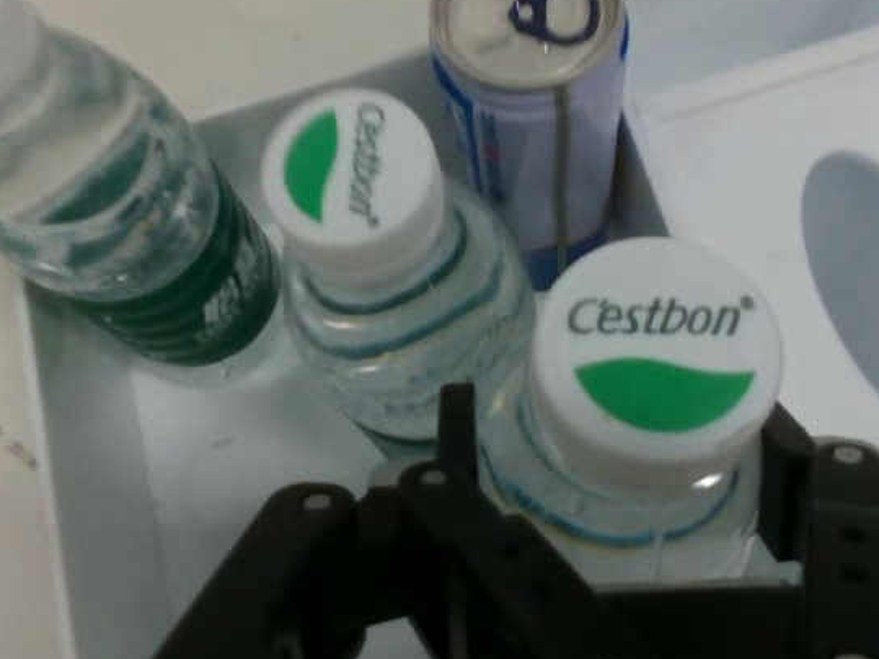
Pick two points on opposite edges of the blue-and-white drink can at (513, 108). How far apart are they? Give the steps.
True size ≈ 4.8 cm
Edge pixels: (449, 108), (620, 108)
Size in the image = 620 - 449 = 171 px
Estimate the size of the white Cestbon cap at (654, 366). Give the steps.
True size ≈ 3.8 cm
Edge pixels: (654, 238), (654, 488)
Size in the image = 488 - 238 = 250 px
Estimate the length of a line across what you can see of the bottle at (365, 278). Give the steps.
True size ≈ 5.2 cm
Edge pixels: (292, 335), (471, 196)
Size in the image = sqrt((471 - 292)^2 + (335 - 196)^2) = 227 px
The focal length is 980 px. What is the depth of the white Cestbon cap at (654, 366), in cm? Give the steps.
Distance = focal length * true size / size in the image = 980 * 3.8 / 250 = 14.9 cm
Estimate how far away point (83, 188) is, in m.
0.24
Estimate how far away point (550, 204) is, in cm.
29.7
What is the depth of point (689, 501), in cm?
15.5
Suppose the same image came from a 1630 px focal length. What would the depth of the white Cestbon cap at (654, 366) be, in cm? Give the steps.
Distance = focal length * true size / size in the image = 1630 * 3.8 / 250 = 24.8 cm
